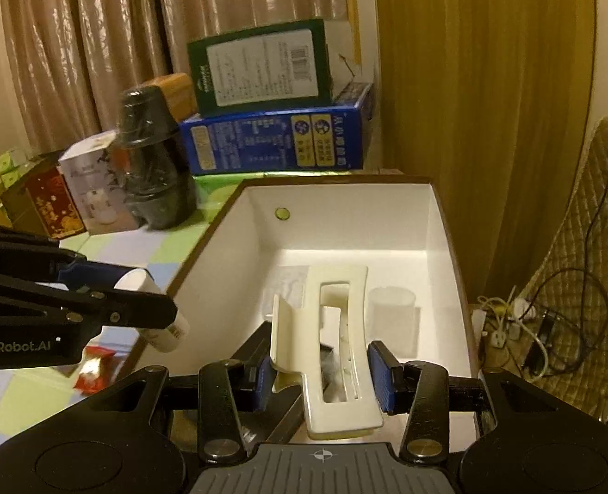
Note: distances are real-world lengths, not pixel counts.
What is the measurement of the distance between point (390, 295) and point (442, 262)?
0.100 meters

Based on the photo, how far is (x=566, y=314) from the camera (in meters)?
0.605

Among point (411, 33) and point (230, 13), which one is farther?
point (230, 13)

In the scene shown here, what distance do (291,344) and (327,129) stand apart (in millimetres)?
380

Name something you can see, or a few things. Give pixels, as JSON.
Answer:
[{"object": "white box", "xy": [439, 223]}]

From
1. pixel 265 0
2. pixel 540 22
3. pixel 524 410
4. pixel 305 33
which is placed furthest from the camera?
pixel 265 0

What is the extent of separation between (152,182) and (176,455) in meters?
0.567

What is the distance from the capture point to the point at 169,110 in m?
0.501

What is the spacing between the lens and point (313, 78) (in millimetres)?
421

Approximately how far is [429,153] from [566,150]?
0.355 m

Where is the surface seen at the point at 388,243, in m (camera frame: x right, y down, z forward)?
(0.115, -0.005, 0.463)

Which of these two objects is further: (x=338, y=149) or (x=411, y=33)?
(x=411, y=33)

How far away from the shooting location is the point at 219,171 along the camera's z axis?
1.754 ft

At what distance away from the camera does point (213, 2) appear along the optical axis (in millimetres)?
1096

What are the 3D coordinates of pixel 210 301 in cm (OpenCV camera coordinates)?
(-9.7, 5.5, 35.0)

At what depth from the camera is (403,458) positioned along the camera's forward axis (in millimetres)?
53

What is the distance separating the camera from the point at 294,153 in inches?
19.08

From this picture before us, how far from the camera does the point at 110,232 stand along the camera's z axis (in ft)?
2.063
